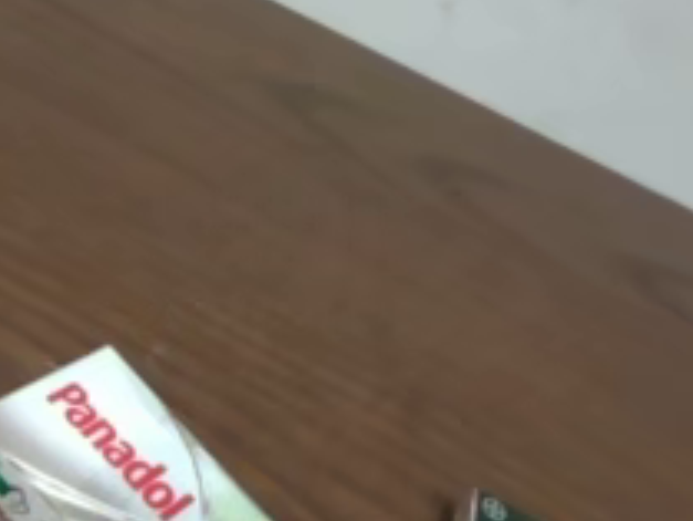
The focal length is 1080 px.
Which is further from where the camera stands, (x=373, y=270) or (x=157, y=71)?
(x=157, y=71)

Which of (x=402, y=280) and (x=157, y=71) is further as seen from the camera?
(x=157, y=71)

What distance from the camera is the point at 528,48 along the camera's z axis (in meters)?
0.615

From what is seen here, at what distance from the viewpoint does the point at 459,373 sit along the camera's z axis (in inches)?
16.80

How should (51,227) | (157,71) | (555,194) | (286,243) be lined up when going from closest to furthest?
(51,227) → (286,243) → (157,71) → (555,194)

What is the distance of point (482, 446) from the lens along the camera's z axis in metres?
0.400

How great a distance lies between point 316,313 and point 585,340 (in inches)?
5.38

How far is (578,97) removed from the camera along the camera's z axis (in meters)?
0.627

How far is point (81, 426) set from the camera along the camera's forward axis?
0.282m

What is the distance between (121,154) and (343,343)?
4.66 inches

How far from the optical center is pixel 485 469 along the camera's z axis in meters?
0.392

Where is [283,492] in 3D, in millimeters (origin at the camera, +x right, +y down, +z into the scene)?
(-20, 71, 338)

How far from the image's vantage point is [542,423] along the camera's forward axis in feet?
1.404

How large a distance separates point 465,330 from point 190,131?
144 millimetres

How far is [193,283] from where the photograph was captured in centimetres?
39.3

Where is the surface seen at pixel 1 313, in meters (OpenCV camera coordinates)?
(-0.111, 0.017, 0.337)

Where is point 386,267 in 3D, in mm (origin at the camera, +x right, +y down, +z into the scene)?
(15, 2, 460)

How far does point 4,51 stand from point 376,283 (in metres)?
0.188

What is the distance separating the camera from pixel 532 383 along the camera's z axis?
17.54 inches

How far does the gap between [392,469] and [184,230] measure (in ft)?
0.394

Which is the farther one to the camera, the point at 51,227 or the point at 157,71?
the point at 157,71

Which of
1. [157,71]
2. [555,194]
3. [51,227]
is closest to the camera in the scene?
[51,227]

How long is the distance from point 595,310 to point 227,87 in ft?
0.654
